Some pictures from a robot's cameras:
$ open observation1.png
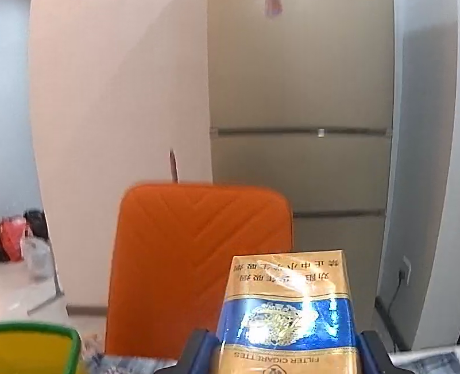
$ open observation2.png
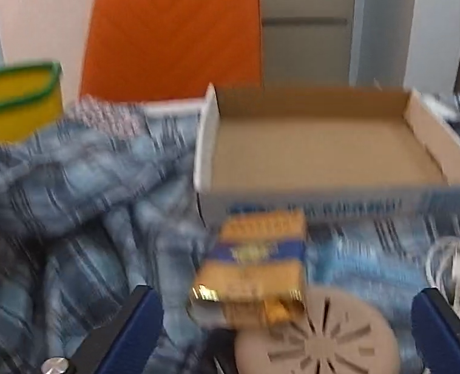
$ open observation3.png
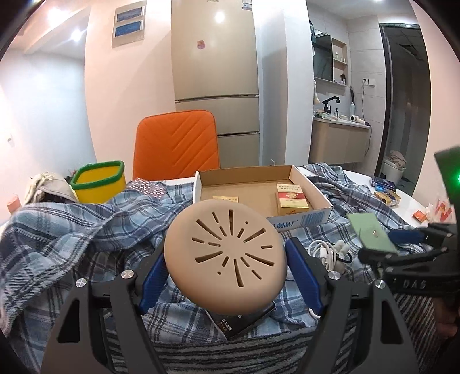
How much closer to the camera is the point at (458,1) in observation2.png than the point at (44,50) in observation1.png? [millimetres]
380
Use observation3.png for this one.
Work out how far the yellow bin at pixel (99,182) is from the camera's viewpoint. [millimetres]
299
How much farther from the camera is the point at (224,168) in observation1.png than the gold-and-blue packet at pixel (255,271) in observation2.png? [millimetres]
800
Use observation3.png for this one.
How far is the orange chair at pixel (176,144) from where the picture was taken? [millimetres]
642
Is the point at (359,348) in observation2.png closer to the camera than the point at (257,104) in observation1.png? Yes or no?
Yes.
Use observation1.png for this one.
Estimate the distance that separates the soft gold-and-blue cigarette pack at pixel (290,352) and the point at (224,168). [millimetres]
896
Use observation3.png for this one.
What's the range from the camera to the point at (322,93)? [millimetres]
1501
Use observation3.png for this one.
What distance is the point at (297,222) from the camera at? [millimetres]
279
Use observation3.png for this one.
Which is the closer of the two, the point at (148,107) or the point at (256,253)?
point at (256,253)
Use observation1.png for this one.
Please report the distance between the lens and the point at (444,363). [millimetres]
363
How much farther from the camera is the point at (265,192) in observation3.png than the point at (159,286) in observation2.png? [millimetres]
154
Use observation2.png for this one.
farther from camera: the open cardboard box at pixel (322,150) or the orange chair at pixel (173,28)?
orange chair
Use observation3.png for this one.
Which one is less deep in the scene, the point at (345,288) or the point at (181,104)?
point at (345,288)
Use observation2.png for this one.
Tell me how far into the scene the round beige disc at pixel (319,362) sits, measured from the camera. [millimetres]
158
